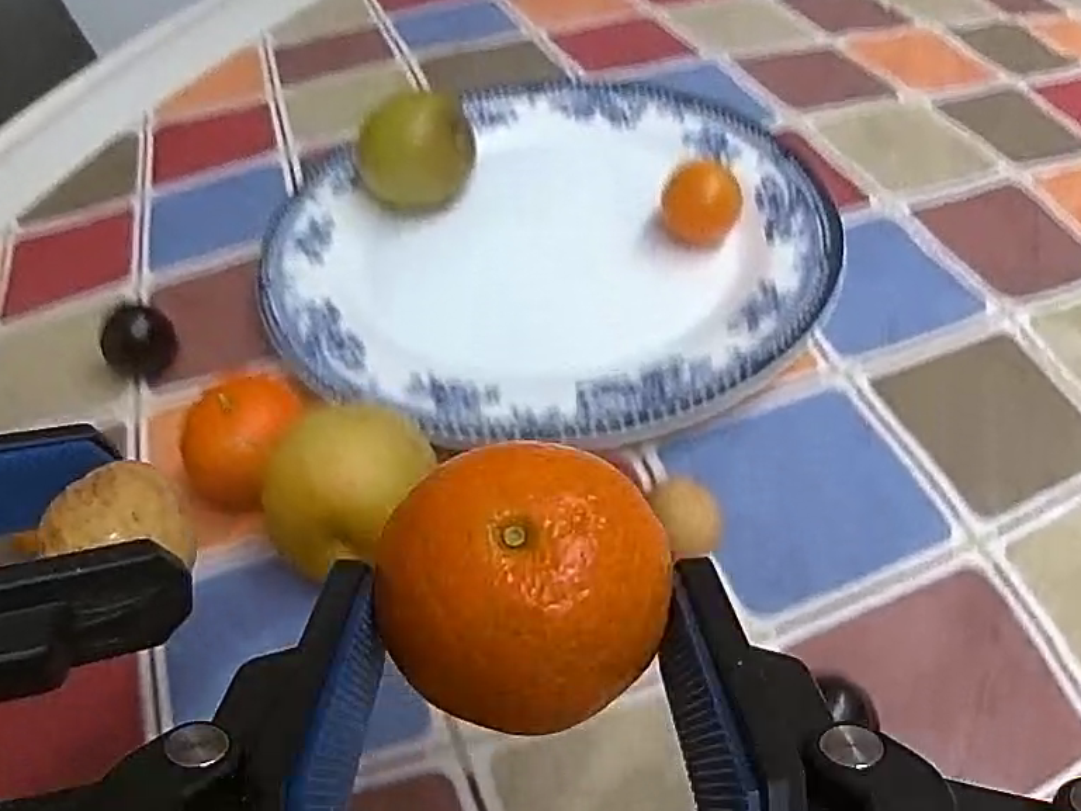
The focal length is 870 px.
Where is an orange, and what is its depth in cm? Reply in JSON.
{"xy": [526, 564], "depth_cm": 10.2}
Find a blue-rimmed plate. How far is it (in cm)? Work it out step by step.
Position in the image: (534, 311)
Opposite edges: (260, 264), (841, 264)
Apparent size = 841 - 260 = 581 px
Real size: about 21.2 cm
Distance = focal length * real size / apparent size = 870 * 21.2 / 581 = 31.7 cm
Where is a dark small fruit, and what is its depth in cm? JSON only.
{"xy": [137, 336], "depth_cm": 28.6}
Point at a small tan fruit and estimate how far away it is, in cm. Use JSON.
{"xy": [121, 501], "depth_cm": 12.0}
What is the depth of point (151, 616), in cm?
11.6
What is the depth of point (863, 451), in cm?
24.6
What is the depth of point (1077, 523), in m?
0.217
